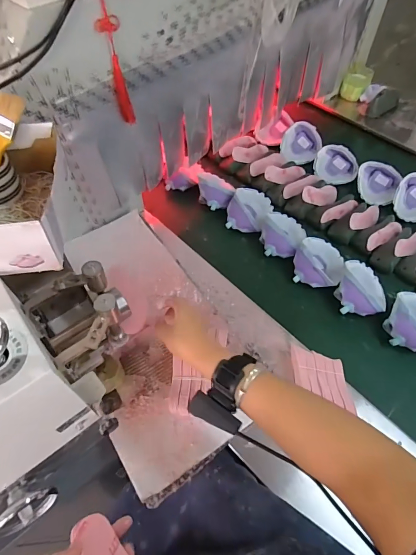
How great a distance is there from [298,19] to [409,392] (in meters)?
0.95

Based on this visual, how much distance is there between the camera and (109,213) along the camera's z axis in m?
0.85

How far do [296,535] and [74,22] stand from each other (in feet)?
2.77

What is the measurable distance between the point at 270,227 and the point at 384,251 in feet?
0.96

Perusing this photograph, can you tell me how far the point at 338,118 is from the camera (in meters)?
1.20

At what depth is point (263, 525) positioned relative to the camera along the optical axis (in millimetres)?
495

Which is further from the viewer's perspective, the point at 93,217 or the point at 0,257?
the point at 93,217

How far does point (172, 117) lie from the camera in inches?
32.11

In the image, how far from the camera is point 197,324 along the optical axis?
504 mm

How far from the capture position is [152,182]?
88.5cm

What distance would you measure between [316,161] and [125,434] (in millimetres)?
913

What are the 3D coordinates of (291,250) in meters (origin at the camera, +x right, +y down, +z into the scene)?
(0.202, -0.065, 0.844)

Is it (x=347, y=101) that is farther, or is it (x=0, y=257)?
(x=347, y=101)

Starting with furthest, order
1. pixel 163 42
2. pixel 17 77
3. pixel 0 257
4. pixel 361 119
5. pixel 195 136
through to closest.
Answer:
pixel 361 119, pixel 195 136, pixel 163 42, pixel 17 77, pixel 0 257

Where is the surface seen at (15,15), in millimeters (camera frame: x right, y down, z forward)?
(-297, -403, 538)

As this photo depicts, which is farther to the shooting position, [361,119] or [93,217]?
[361,119]

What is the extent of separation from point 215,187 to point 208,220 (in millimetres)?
88

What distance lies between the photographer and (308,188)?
91.8cm

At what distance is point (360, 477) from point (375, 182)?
0.89 m

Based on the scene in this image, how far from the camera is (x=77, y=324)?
20.79 inches

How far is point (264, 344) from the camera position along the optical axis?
0.71 meters

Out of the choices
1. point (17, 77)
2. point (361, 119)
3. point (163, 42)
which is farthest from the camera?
point (361, 119)

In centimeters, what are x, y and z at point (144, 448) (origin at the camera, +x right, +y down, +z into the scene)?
(-10.6, 28.5, 57.5)
